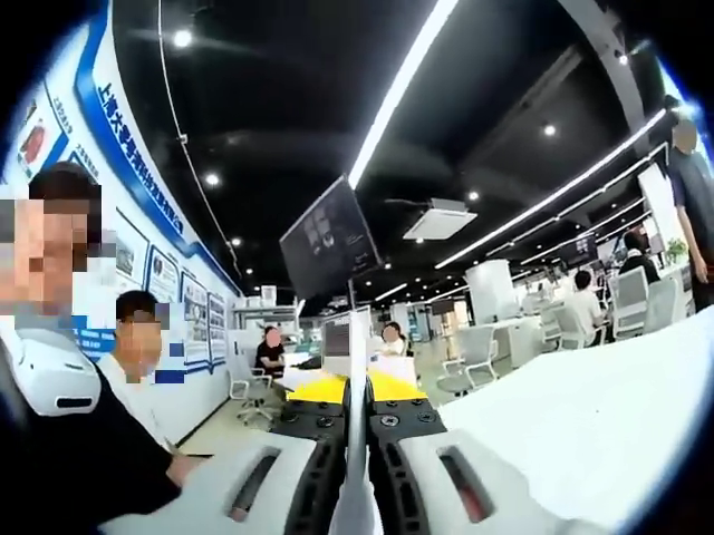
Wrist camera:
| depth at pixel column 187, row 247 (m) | 2.27 |
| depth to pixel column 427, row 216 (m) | 3.13 |
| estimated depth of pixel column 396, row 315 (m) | 5.01 |
